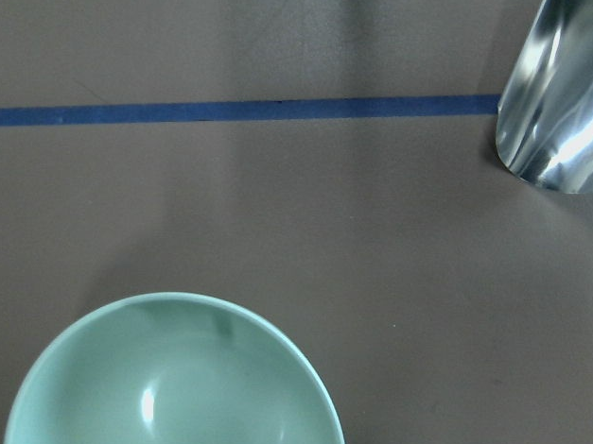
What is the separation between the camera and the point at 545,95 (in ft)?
0.670

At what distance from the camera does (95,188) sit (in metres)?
0.233

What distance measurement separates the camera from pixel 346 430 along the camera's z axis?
22.1 centimetres

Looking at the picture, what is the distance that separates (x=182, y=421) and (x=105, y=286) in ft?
0.263

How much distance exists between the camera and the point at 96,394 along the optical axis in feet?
0.688

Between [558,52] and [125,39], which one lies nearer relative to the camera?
[558,52]

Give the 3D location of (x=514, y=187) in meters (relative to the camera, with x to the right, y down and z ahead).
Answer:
(0.108, -0.017, 0.218)

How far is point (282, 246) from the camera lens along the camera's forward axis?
22.5 centimetres

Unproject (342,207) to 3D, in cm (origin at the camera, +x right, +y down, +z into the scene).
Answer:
(2.4, -0.8, 22.3)

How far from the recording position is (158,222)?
9.06 inches

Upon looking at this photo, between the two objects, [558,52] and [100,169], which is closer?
[558,52]

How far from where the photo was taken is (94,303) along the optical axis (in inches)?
9.13

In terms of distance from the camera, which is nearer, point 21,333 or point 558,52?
point 558,52

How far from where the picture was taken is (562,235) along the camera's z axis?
0.216 metres

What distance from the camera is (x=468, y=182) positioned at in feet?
0.719

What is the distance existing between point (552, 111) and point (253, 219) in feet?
0.501

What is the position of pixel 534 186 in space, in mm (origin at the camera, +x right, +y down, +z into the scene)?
(118, -18, 217)

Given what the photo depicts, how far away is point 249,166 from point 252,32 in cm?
7.1

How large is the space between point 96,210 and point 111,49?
87 mm

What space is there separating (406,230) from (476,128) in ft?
0.204

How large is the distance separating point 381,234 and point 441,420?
9.7cm
